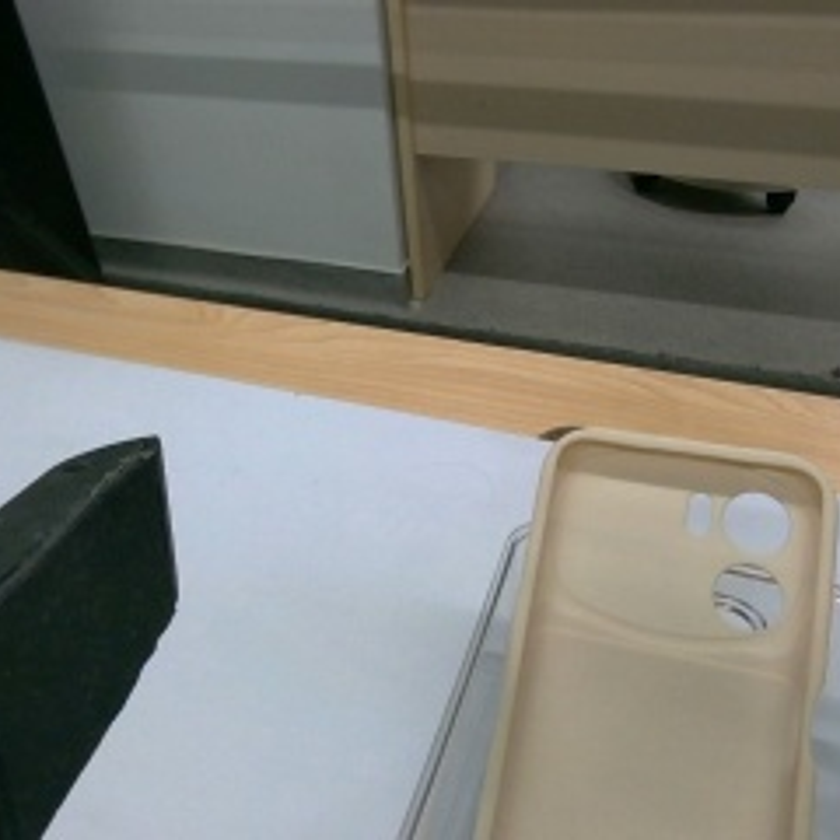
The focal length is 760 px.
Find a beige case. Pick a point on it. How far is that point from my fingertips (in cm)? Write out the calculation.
Where the fingertips would meet: at (502, 463), depth ≈ 11.2 cm
Beige case: at (673, 603), depth ≈ 21.1 cm
Forward = object depth − fingertip depth = 21.1 − 11.2 = 9.9 cm
Right of the fingertips ≈ 5.5 cm
Down from the fingertips ≈ 4.5 cm
Straight-line distance = √(forward² + right² + down²) = √(9.9² + 5.5² + 4.5²) = 12.2 cm
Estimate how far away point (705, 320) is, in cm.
156.0
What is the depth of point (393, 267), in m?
1.603
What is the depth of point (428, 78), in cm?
134.5
